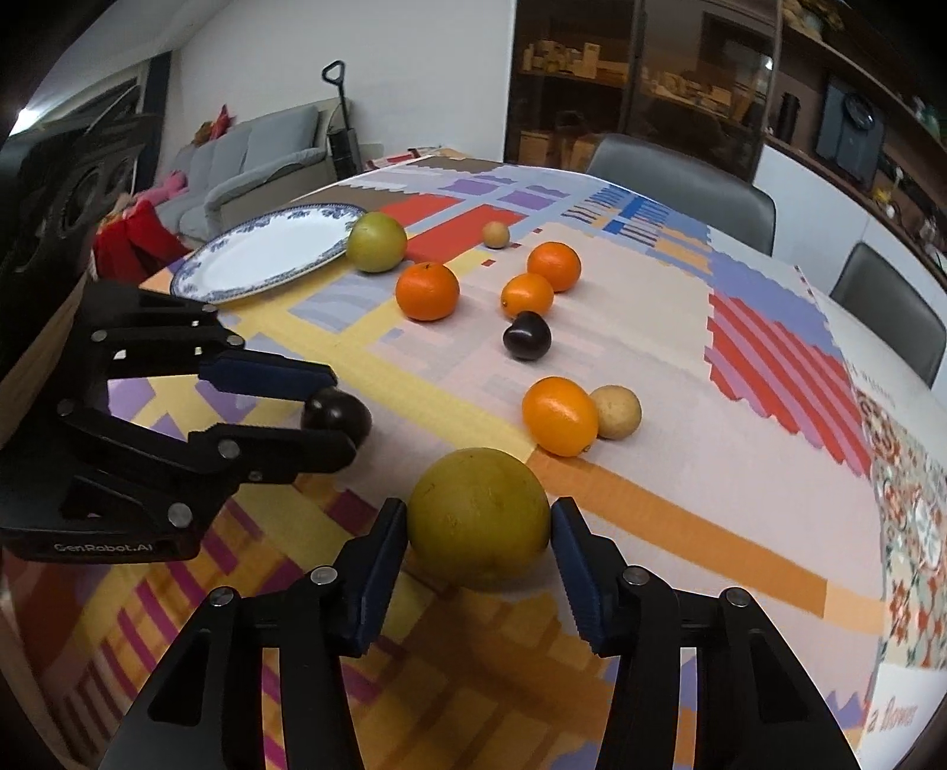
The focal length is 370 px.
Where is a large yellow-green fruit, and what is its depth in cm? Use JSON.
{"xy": [479, 519], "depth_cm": 9.8}
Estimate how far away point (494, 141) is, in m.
1.32
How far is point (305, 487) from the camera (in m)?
0.15
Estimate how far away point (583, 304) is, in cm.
25.0
